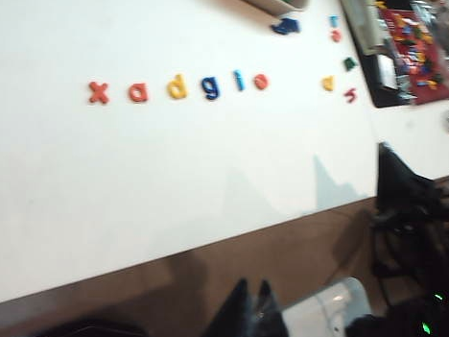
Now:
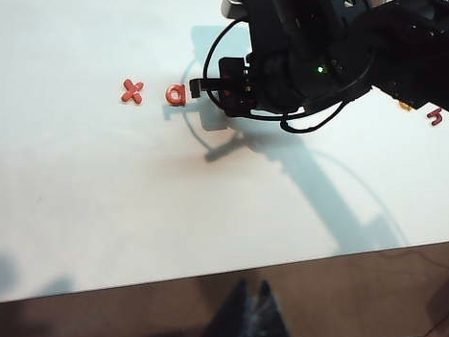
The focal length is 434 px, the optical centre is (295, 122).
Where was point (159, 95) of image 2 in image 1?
[123, 94]
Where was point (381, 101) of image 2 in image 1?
[307, 84]
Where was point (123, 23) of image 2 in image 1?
[78, 25]
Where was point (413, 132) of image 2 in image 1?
[334, 110]
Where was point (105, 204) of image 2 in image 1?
[90, 198]
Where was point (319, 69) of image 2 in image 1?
moved
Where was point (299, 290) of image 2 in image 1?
[223, 252]
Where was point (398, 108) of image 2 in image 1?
[321, 90]
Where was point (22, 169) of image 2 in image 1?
[9, 174]
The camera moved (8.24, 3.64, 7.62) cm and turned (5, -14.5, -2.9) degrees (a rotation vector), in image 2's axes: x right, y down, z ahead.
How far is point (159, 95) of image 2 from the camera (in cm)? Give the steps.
Match in image 1: (123, 94)
Lens distortion: small
With the camera's turn undone = (123, 94) rotated by (-5, 14.5, 2.9) degrees = (242, 127)
Disparity in x = 242 - 159 = 83 px
Pixels from centre = 242 - 295 = -53 px
Depth = (focal length * move right - pixels from centre * move ahead) / disparity = (434 * 8.24 - (-53) * 7.62) / 83 = (3576.16 - (-403.86)) / 83 = 3980.02 / 83 = 48.0 cm
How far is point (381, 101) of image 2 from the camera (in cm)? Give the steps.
Match in image 1: (307, 84)
Lens distortion: small
With the camera's turn undone = (307, 84) rotated by (-5, 14.5, 2.9) degrees = (421, 125)
Disparity in x = 421 - 381 = 40 px
Pixels from centre = 421 - 295 = 126 px
Depth = (focal length * move right - pixels from centre * move ahead) / disparity = (434 * 8.24 - 126 * 7.62) / 40 = (3576.16 - 960.12) / 40 = 2616.04 / 40 = 65.4 cm
